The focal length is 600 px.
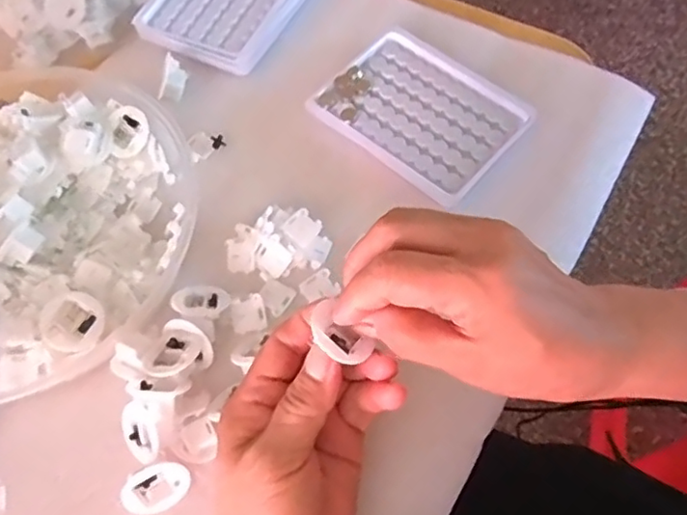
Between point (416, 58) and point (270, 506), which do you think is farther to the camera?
point (416, 58)

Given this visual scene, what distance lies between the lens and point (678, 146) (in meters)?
1.26

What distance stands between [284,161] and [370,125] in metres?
0.06

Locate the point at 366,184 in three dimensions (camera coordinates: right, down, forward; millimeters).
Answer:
(15, -47, 393)

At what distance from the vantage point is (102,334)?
337mm

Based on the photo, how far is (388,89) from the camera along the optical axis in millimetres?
427

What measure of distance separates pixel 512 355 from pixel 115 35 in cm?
40.7

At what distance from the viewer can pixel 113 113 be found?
400 mm

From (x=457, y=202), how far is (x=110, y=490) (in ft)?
0.85

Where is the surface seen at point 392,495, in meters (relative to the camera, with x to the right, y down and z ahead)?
(0.026, 0.129, 0.317)

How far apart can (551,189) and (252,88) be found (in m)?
0.22

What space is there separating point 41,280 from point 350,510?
0.22m

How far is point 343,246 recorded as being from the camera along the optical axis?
0.38 m

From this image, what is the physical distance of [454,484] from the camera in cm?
31.7

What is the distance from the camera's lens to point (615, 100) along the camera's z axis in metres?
0.42

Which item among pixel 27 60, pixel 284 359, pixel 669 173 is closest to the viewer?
pixel 284 359

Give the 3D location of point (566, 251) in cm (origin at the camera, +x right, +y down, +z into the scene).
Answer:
(14.1, -0.4, 37.3)

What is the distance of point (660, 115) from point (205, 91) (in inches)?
46.77

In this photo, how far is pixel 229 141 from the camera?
0.43 metres

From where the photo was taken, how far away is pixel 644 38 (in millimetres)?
1426

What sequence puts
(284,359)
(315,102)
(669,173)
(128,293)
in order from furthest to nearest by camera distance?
1. (669,173)
2. (315,102)
3. (128,293)
4. (284,359)

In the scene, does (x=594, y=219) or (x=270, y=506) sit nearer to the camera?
(x=270, y=506)

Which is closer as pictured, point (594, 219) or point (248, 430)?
point (248, 430)
